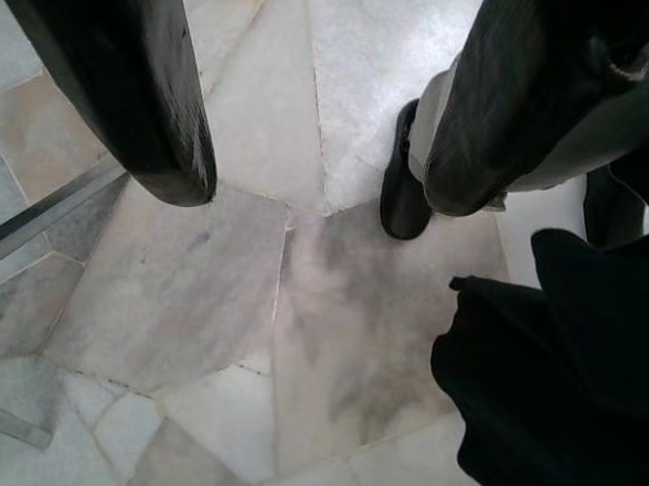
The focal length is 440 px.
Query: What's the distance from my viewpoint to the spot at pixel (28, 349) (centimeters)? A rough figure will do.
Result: 62 centimeters
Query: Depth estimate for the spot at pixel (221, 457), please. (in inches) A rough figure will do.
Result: 24 inches
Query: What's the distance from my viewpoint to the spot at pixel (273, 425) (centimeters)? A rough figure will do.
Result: 62 centimeters
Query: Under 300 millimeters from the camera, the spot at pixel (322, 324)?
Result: no
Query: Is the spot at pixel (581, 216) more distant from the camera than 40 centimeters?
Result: yes
